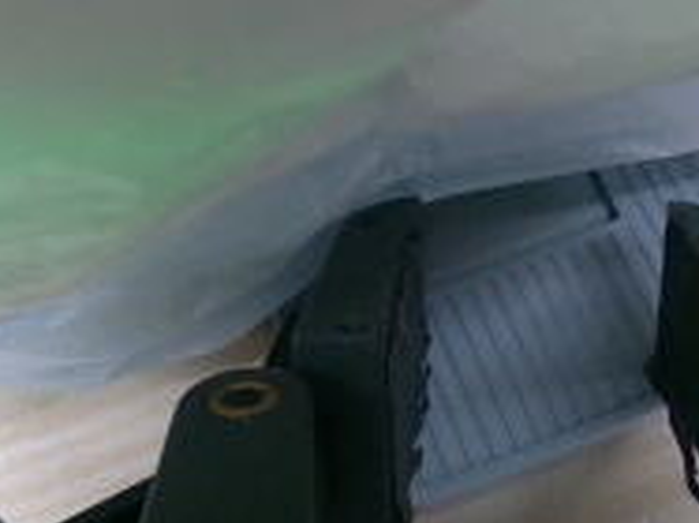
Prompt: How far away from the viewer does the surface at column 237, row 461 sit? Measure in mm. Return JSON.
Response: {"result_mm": 64}

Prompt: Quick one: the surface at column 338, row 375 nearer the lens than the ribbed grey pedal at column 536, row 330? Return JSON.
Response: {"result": true}

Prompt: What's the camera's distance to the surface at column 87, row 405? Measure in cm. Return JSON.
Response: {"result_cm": 12.0}

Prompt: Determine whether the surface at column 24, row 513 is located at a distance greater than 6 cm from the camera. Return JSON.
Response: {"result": true}

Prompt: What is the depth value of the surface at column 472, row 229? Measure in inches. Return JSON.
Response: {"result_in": 4.5}

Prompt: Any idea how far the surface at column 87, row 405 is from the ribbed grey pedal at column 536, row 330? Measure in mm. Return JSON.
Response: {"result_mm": 63}

